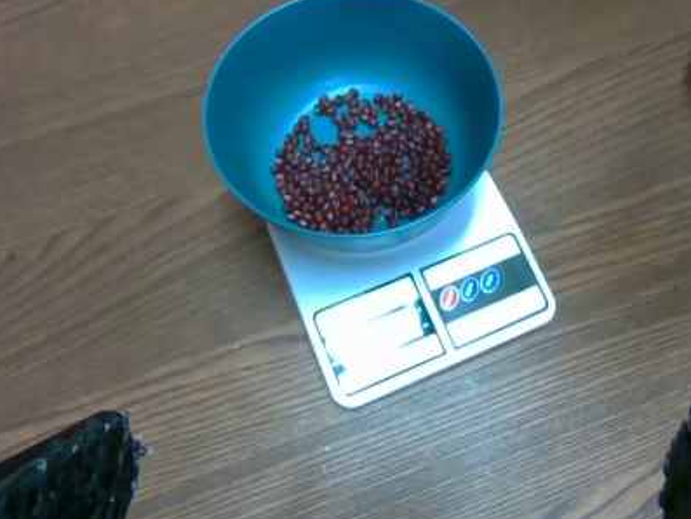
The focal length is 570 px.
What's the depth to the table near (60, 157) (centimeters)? That's 44.5 cm.
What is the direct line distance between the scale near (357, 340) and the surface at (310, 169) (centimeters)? Just about 11.3 cm.
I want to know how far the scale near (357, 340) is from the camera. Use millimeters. I'd estimate 351 mm.
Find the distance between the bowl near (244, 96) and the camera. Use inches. The bowl near (244, 96) sits about 13.8 in away.
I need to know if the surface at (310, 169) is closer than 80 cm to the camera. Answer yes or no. Yes
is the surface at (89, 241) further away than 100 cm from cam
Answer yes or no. No
